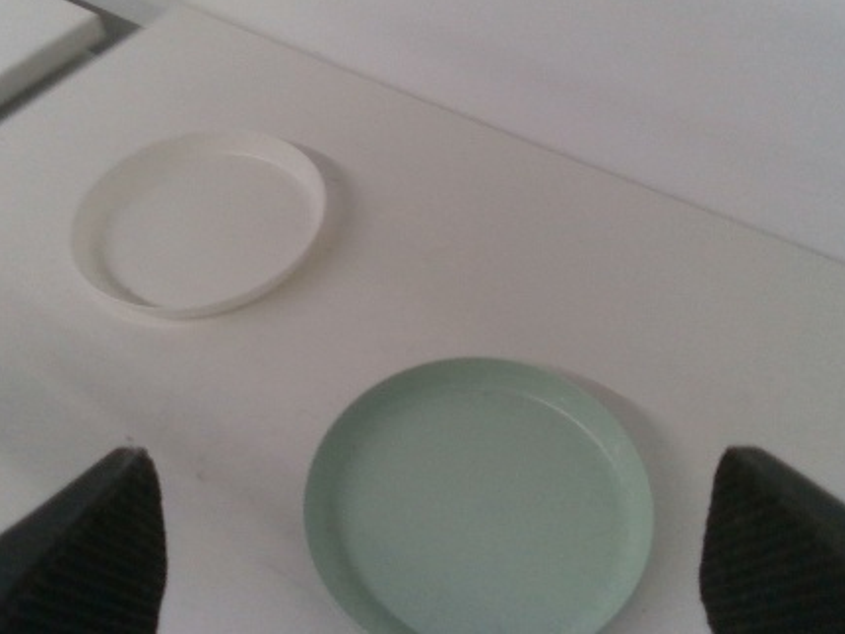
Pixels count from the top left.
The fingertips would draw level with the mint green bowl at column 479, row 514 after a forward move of 315mm.
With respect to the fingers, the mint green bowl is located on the right.
